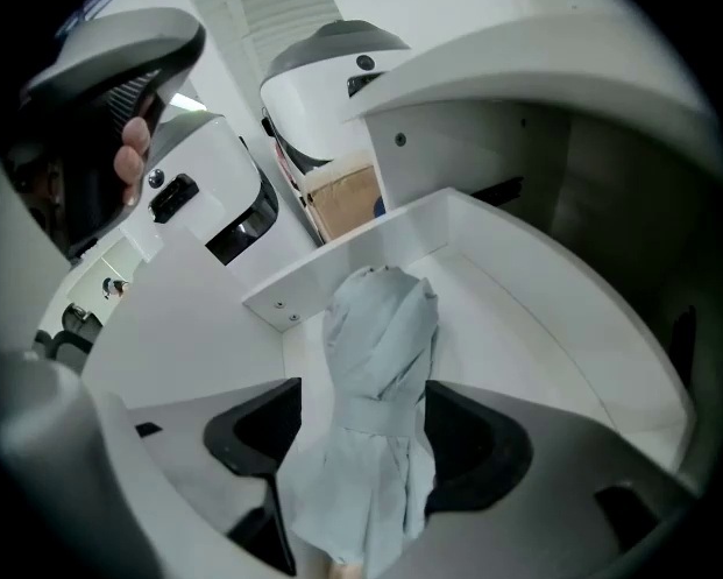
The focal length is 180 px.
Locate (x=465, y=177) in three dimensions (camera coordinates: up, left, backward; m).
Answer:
(0.155, -0.143, -0.199)

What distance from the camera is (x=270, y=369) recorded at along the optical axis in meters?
0.181

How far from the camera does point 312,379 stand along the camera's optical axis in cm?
18.6

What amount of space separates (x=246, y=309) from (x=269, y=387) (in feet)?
0.477

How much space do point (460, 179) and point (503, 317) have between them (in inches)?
7.28

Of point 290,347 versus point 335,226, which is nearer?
point 290,347

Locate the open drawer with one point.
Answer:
(524, 337)

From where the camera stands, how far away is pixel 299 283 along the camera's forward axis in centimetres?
19.9

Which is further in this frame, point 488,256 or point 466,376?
point 488,256

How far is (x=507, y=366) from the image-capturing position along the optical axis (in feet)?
0.417

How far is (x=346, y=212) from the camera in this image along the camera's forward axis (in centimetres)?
28.3

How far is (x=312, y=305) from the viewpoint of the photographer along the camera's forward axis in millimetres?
227

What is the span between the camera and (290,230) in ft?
2.032

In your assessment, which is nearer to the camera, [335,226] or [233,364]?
[233,364]

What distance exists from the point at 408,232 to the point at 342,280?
0.325 feet

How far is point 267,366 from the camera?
17.8cm

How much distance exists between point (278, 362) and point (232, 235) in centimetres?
48.6

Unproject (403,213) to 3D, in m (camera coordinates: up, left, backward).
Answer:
(0.086, -0.047, -0.187)
